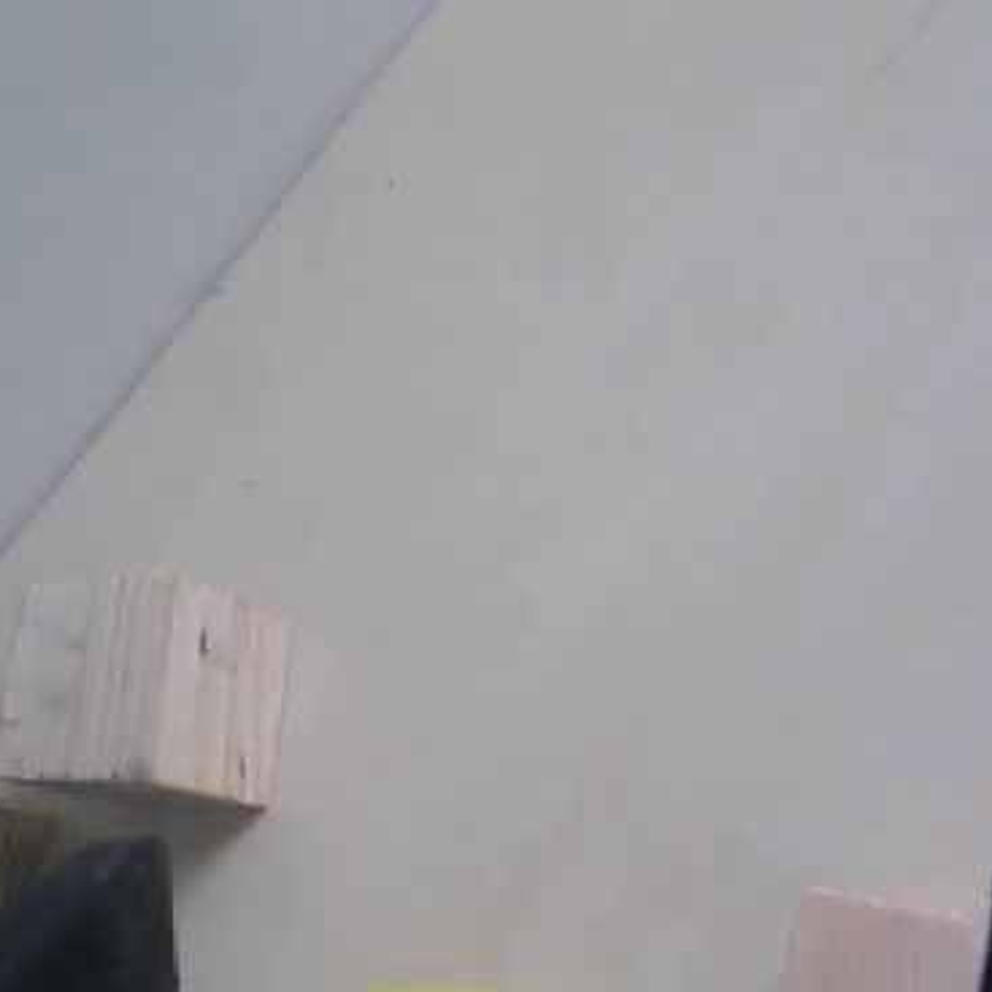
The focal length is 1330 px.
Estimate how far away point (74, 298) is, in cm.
38.7
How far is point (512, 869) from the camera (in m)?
0.321
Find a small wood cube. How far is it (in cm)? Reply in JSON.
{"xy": [147, 682], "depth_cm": 31.8}
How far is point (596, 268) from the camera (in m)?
0.363
